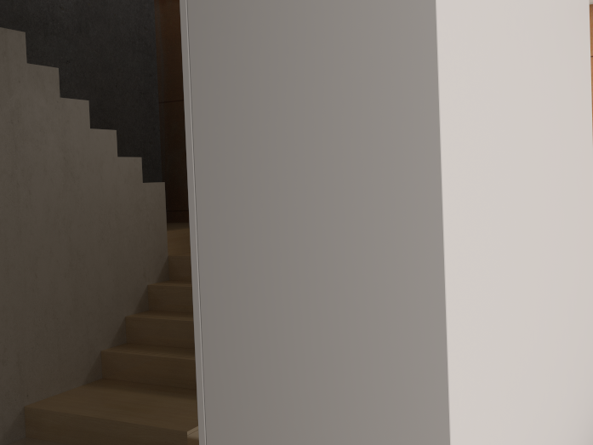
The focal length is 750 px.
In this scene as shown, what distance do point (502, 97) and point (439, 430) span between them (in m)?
0.87

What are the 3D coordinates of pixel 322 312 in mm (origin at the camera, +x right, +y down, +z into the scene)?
(54, 190, 1596)

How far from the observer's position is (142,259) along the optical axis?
17.3 feet

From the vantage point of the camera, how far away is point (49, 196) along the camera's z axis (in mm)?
4505

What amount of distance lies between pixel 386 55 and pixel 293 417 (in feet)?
2.59

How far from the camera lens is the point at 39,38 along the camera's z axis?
5.48 metres

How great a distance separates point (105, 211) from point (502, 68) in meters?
3.51

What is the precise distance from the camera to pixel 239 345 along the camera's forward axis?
1699 mm

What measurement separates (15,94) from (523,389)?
3.34 meters

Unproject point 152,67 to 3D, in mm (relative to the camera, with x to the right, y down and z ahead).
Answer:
(-1276, -1374, 6638)

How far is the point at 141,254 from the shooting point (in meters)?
5.26

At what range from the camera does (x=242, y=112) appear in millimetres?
1653

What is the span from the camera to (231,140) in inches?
65.8

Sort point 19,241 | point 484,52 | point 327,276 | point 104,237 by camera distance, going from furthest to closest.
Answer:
point 104,237 → point 19,241 → point 484,52 → point 327,276

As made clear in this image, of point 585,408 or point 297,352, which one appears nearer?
point 297,352

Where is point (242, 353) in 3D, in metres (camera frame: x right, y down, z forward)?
(-0.12, 0.29, 1.70)

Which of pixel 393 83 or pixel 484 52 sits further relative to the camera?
pixel 484 52

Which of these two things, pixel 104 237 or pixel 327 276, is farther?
pixel 104 237

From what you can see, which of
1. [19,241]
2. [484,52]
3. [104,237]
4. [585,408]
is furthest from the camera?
[104,237]

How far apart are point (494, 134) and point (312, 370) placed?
28.6 inches

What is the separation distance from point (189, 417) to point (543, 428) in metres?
2.18

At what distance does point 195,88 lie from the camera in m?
1.71

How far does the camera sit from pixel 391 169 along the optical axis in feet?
4.93
